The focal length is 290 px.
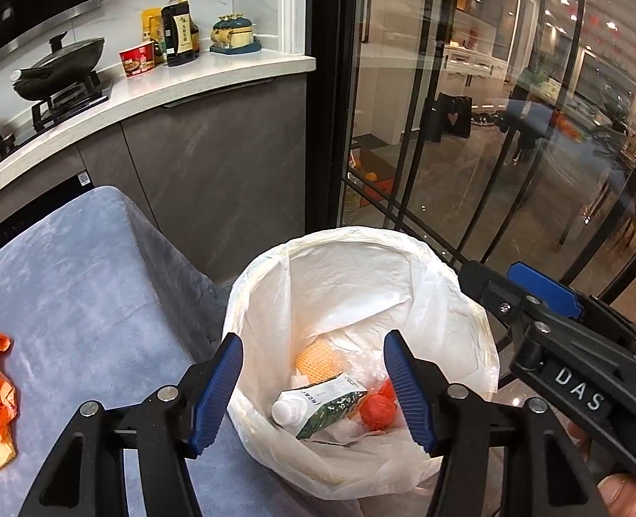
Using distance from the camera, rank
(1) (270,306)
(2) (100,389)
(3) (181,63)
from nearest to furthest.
(2) (100,389) → (1) (270,306) → (3) (181,63)

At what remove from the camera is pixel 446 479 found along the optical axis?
0.04 metres

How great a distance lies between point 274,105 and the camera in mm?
705

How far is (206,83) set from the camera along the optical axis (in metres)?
0.55

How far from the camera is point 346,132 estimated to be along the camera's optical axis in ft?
2.47

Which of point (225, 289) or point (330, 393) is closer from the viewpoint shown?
point (330, 393)

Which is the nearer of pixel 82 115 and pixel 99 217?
pixel 99 217

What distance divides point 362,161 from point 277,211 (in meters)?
0.36

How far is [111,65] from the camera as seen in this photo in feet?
2.29

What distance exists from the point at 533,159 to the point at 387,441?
0.49 meters

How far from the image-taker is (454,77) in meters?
0.43

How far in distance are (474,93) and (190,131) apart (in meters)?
0.64

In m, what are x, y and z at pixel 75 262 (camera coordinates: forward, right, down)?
(0.257, -0.289, 0.004)

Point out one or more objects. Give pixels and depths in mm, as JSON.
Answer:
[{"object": "kitchen counter", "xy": [146, 99], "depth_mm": 487}, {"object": "blue-grey table", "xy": [75, 283], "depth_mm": 237}, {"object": "white liner", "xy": [357, 278], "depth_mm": 347}, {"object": "crumpled red plastic bag", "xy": [379, 409], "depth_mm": 329}, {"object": "yellow wafer", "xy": [312, 360], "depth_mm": 427}]

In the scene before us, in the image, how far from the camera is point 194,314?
545 millimetres

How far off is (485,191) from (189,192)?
732 mm

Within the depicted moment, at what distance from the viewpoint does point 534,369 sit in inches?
2.84

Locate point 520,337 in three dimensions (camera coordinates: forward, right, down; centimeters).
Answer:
(8.3, 7.4, 2.8)
